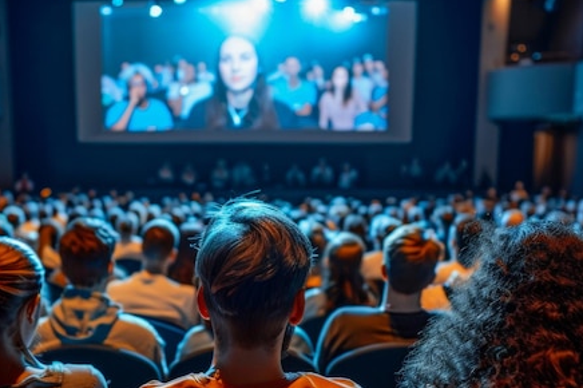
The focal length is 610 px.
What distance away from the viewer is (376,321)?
243 centimetres

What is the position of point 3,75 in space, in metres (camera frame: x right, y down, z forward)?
(-7.00, -2.88, 14.68)

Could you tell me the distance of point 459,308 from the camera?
1183 millimetres

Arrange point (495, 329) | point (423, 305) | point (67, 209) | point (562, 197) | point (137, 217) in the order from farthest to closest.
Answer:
point (562, 197), point (67, 209), point (137, 217), point (423, 305), point (495, 329)

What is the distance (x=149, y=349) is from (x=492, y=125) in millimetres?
14309

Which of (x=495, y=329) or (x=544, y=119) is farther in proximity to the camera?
(x=544, y=119)

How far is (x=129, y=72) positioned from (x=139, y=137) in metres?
1.49

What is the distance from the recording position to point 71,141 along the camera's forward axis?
50.5 feet

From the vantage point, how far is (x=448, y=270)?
3811mm

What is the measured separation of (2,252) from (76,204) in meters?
8.26

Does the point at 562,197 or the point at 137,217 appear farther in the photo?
the point at 562,197

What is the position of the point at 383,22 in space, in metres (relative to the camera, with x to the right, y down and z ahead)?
(2.08, -3.93, 14.43)

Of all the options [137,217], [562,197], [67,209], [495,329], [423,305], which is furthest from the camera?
[562,197]

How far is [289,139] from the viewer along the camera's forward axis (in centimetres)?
1454

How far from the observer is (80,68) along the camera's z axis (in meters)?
14.3

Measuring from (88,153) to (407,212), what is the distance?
10.4 meters

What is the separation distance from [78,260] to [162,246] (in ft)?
2.63

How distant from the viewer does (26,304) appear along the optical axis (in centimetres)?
144

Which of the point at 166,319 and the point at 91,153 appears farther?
the point at 91,153

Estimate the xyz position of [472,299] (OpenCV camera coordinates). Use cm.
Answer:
(33, 19, 115)

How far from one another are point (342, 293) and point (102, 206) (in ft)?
22.3

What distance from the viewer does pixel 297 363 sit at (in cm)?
202

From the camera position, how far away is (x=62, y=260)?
2561mm
